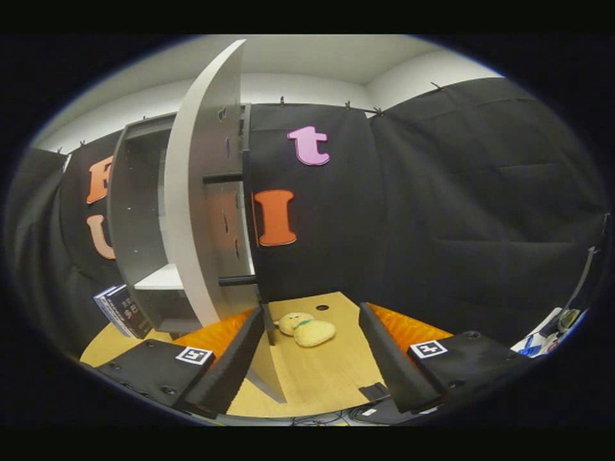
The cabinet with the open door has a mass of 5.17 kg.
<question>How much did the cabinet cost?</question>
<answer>Can't tell from the photo.</answer>
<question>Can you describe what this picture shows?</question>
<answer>A wide-angle view shows a gripper in front of a wooden table with a yellow plush toy and an open grey cabinet, with black curtains and colorful letters behind.</answer>
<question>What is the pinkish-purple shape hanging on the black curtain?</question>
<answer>A letter t</answer>
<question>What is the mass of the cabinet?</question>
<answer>The cabinet has a mass of 5.17 kg.</answer>
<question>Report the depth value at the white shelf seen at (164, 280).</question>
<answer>In camera coordinates, the white shelf seen at (164, 280) has a depth of 51.9cm.</answer>
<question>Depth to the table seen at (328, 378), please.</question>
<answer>From the lens, the table seen at (328, 378) is about 43.9cm away.</answer>
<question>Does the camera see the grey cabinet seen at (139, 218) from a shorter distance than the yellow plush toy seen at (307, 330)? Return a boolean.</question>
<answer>True</answer>
